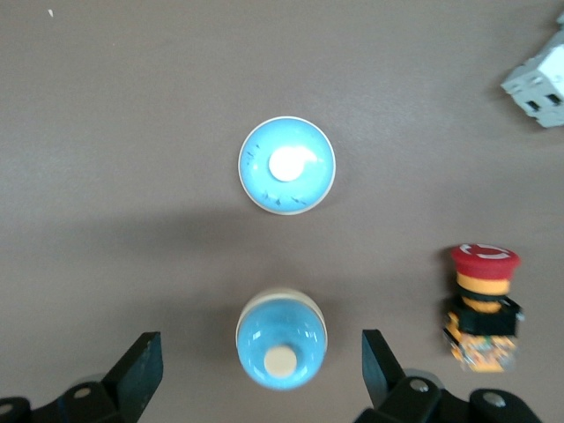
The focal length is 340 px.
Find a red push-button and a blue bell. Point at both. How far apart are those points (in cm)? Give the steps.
Red push-button: pixel (483, 304), depth ≈ 20.7 cm
Blue bell: pixel (283, 339), depth ≈ 19.8 cm
Gap in the image plane ≈ 12.4 cm
Depth gap = 20.7 - 19.8 = 0.9 cm
Total distance = √(gap in the image plane² + depth gap²) = √(12.4² + 0.9²) = 12.4 cm
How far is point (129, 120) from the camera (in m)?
0.228
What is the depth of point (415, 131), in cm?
22.5
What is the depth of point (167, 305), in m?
0.240
